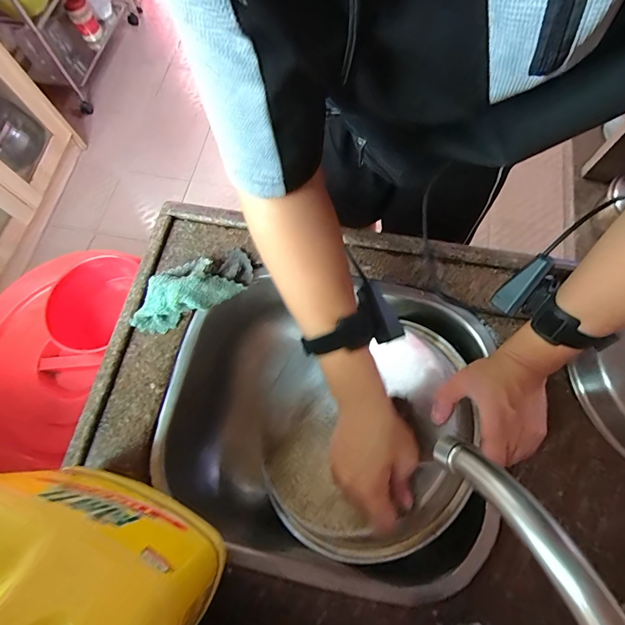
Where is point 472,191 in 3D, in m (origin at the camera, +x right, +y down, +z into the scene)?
(0.369, -0.280, 0.853)

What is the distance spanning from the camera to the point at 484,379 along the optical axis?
40.4cm

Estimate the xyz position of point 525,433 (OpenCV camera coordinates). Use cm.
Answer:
(22.1, 12.6, 38.4)

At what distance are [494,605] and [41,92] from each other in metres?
1.880

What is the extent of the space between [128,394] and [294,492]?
0.783 ft

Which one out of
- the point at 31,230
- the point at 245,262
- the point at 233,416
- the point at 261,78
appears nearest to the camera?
the point at 261,78

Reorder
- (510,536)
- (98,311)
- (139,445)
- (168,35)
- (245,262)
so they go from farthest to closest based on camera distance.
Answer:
(168,35) → (98,311) → (245,262) → (139,445) → (510,536)

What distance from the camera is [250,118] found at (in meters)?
0.253

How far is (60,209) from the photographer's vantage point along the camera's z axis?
1446 mm

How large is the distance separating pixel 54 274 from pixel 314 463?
0.732 metres

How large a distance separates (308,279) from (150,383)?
258mm

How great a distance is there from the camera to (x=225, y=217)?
52.4 centimetres

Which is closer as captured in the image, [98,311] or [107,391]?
[107,391]

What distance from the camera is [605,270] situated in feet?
1.027

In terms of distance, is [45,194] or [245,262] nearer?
[245,262]

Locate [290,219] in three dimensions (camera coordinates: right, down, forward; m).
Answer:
(-0.020, -0.083, 0.329)

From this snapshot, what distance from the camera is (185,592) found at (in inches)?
10.75

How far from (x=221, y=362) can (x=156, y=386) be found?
12.2 cm

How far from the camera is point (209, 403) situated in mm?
556

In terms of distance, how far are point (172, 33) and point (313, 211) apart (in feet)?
6.774

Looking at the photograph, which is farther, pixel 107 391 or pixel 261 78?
pixel 107 391

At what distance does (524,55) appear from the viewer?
219 mm

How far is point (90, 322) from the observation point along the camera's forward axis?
770 mm
